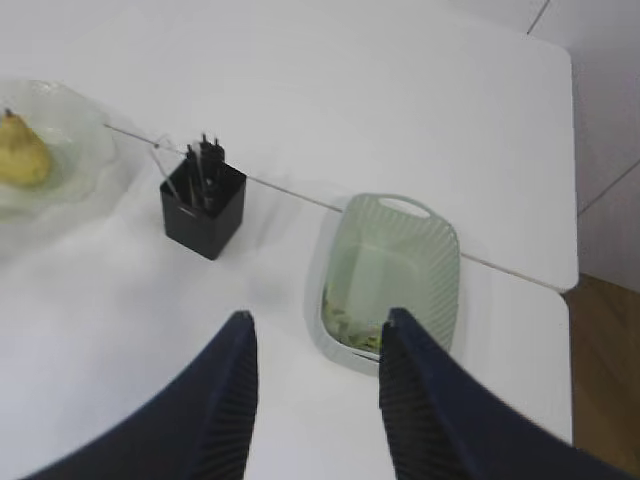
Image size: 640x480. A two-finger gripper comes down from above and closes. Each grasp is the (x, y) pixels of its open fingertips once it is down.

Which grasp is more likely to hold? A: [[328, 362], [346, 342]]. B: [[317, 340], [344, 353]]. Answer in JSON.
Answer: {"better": "A", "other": "too_narrow"}

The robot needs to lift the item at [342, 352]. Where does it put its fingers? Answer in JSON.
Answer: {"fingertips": [[326, 360], [343, 341]]}

